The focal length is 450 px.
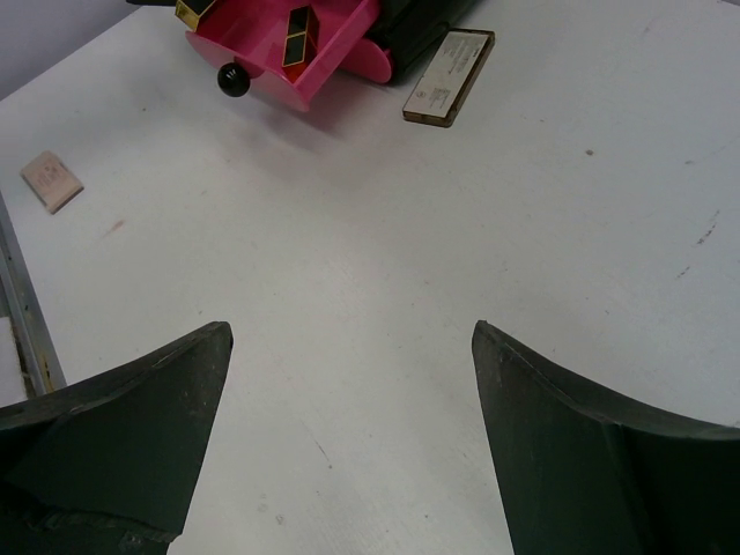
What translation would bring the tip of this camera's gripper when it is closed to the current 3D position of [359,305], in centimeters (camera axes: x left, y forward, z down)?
(0.3, 22.1, 0.1)

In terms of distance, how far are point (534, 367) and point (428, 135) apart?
37.2 centimetres

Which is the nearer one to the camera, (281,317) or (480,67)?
(281,317)

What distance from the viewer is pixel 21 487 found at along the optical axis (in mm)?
62

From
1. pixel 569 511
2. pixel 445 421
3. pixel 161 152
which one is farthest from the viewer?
pixel 161 152

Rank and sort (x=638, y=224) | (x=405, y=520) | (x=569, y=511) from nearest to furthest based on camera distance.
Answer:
(x=569, y=511) < (x=405, y=520) < (x=638, y=224)

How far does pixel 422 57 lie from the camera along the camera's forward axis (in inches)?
19.28

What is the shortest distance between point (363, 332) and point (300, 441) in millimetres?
94

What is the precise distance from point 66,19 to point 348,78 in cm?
51.4

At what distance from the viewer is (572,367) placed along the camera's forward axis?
12.09 inches

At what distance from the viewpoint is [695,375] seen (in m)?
0.286

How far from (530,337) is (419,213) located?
0.473 ft

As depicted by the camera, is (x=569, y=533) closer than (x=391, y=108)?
Yes

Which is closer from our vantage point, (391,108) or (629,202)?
(629,202)

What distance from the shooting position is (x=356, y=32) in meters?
0.405

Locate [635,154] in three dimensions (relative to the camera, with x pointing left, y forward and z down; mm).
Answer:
(-220, 372, -108)

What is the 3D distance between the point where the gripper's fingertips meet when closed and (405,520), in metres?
0.196

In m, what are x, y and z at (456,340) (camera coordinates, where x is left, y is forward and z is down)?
(-0.064, 0.337, 0.042)

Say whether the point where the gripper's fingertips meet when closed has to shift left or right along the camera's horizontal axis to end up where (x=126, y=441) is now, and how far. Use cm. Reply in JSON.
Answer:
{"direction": "left", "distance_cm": 4.1}

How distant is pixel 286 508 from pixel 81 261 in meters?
0.349

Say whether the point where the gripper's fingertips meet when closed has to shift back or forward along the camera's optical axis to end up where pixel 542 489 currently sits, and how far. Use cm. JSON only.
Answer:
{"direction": "back", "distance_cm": 5.8}

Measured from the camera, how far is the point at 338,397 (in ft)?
1.110

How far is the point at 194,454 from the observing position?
121mm

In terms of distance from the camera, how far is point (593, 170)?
0.375 m

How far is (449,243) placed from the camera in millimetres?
377

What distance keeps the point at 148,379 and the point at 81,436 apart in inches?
0.88

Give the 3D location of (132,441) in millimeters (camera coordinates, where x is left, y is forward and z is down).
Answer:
(48, 90, 31)
